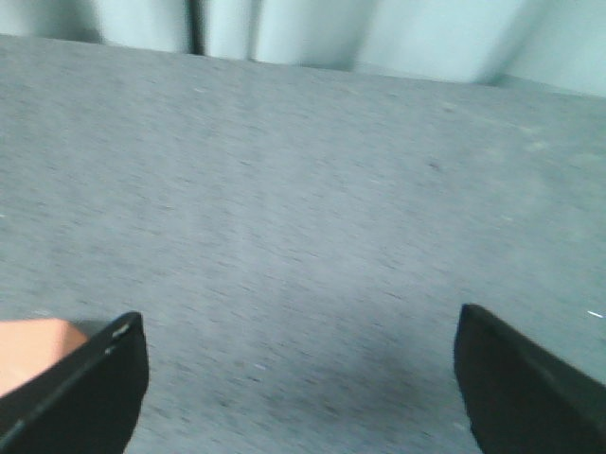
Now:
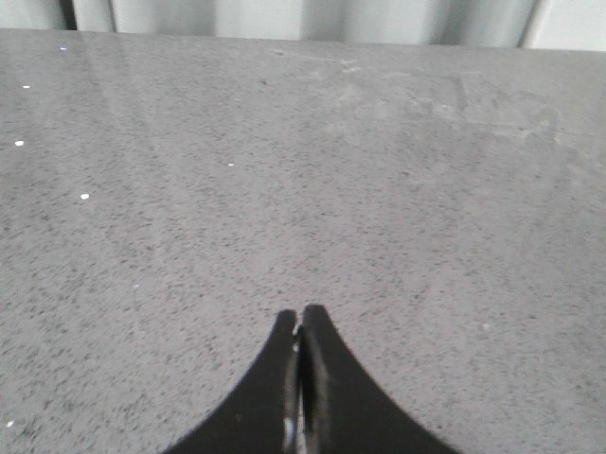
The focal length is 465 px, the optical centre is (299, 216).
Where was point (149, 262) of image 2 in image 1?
out of view
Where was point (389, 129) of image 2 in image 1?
[589, 263]
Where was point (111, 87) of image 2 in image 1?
[264, 169]
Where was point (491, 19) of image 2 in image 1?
out of view
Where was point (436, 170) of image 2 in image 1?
out of view
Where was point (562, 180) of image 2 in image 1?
out of view
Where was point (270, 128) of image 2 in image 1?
[452, 253]
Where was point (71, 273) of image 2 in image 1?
out of view
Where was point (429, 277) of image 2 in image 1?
out of view
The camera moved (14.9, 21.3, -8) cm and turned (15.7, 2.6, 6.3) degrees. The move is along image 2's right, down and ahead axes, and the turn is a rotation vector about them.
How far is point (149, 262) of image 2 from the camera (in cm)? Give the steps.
Match in image 1: out of view, so can't triangulate
Depth ≈ 32.9 cm
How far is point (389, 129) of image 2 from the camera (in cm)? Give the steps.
Match in image 1: (589, 263)
Lens distortion: small
Without the rotation = (589, 263) rotated by (-15.7, -2.6, -6.3) degrees = (587, 362)
Disparity in y = 362 - 129 = 233 px
Pixels from centre = 362 - 216 = 146 px
Depth = (focal length · move down - pixels from centre · move ahead) / disparity = (465 · 21.3 - 146 · (-8)) / 233 = (9904.5 - (-1168)) / 233 = 11072.5 / 233 = 47.5 cm
